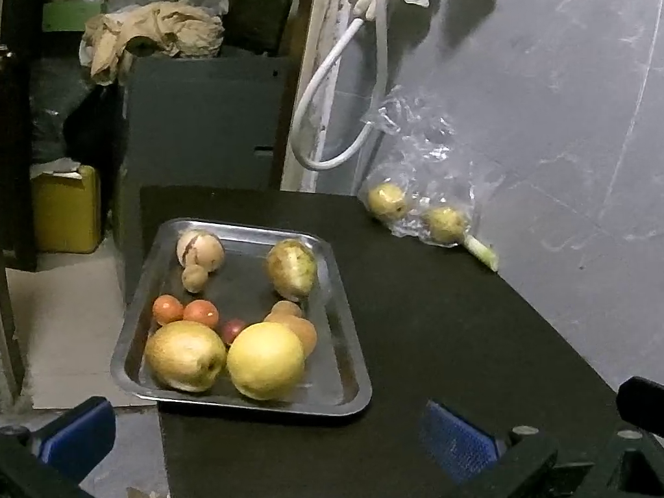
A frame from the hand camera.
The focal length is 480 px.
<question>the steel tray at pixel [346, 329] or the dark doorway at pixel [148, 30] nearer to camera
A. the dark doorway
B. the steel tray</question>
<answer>B</answer>
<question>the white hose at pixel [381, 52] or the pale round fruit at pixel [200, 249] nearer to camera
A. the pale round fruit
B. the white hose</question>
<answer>A</answer>
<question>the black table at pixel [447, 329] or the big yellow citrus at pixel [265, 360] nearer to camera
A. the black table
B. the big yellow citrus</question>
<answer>B</answer>
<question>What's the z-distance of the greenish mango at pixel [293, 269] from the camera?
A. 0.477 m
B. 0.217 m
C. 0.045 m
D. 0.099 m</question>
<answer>A</answer>
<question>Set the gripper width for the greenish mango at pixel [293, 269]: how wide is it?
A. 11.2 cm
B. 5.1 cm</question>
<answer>B</answer>
